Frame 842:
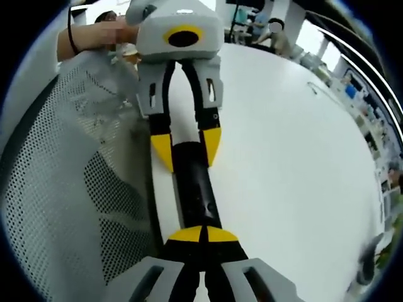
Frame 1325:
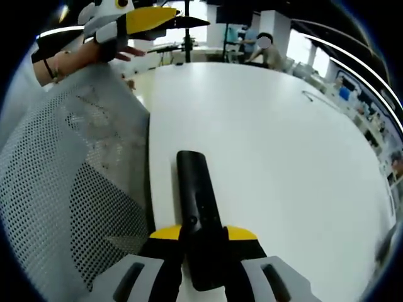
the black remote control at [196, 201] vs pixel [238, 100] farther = pixel [238, 100]
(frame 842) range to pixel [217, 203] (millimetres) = 151
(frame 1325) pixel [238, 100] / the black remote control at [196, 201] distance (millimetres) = 278
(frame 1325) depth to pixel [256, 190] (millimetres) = 153
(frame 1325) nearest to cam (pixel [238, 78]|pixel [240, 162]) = pixel [240, 162]
